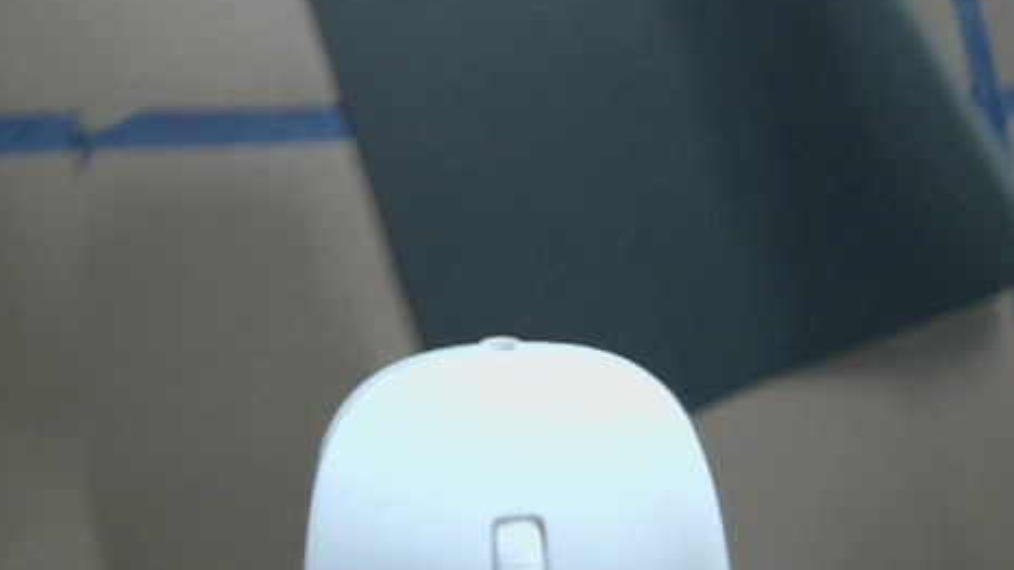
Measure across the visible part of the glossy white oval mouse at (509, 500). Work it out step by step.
Actual span: about 5.5 cm
Endpoints: (312, 500), (716, 500)
Span in the image = 716 - 312 = 404 px
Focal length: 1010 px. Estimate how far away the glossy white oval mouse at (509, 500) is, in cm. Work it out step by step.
Distance = focal length * actual span / span in the image = 1010 * 5.5 / 404 = 13.8 cm
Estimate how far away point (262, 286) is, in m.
0.246
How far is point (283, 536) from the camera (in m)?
0.232
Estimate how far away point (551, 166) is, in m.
0.268
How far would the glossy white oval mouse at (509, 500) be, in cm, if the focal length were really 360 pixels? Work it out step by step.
Distance = focal length * actual span / span in the image = 360 * 5.5 / 404 = 4.9 cm
